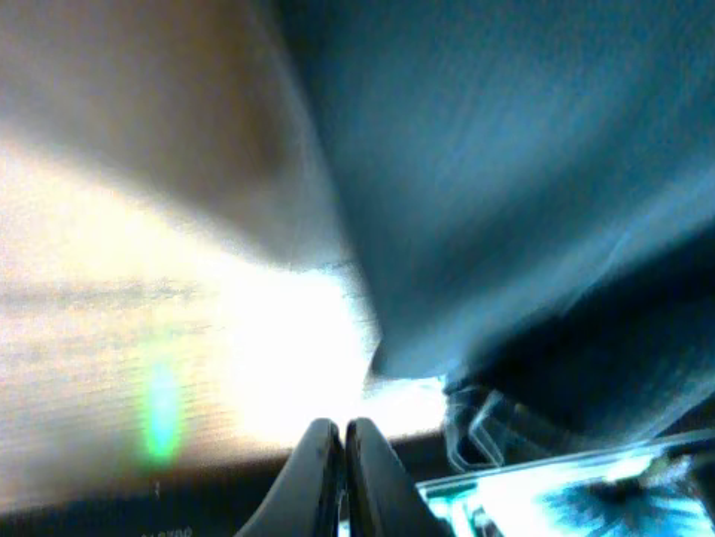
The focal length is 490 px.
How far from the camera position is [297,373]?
13.9cm

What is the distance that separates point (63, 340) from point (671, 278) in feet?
0.46

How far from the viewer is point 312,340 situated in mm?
124

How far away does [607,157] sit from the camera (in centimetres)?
8.0

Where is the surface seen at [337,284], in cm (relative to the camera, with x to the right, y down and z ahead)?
(-0.4, 0.3, 10.5)

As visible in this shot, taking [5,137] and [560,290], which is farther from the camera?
[560,290]

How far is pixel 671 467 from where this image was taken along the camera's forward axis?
20.8cm

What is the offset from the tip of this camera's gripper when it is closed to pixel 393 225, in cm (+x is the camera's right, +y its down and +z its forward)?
(1.0, -4.2, -0.7)

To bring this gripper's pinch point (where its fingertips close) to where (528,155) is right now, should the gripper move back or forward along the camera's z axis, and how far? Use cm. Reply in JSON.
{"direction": "back", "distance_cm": 1.7}

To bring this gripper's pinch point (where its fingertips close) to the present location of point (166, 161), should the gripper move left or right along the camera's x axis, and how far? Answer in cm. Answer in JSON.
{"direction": "left", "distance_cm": 2.5}

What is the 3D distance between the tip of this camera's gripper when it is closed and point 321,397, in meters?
0.06

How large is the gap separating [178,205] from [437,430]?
0.16 m

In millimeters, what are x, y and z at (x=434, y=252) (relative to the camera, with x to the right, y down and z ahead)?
(15, -3, 95)

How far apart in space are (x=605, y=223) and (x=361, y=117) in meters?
0.06

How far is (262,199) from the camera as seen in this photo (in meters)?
0.08

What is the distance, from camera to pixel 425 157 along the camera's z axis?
0.247ft

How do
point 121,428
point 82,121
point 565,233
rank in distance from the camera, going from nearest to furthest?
1. point 82,121
2. point 565,233
3. point 121,428

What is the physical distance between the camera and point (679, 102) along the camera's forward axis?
73mm

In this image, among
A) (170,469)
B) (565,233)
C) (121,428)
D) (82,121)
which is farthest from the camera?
(170,469)

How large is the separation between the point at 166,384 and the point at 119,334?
2.9cm

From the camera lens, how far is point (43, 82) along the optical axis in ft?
0.19

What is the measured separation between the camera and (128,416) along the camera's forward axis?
0.480ft

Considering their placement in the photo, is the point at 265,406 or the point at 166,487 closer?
the point at 265,406

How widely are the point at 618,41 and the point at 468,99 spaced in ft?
0.07

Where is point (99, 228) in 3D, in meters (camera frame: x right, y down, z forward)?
(-0.044, -0.007, 0.081)

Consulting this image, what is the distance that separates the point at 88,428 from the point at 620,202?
159 mm
